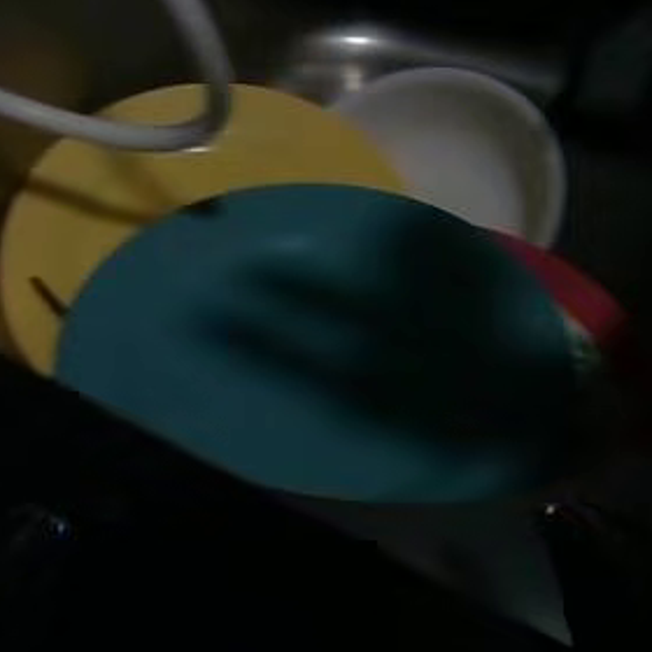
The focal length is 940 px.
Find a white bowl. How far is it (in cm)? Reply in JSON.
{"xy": [473, 150], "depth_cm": 49.0}
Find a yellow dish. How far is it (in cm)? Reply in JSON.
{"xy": [84, 201], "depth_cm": 46.7}
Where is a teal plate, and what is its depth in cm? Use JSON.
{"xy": [338, 343], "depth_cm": 39.4}
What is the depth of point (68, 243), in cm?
45.3
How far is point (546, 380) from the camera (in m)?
0.37
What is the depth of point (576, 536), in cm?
9.0
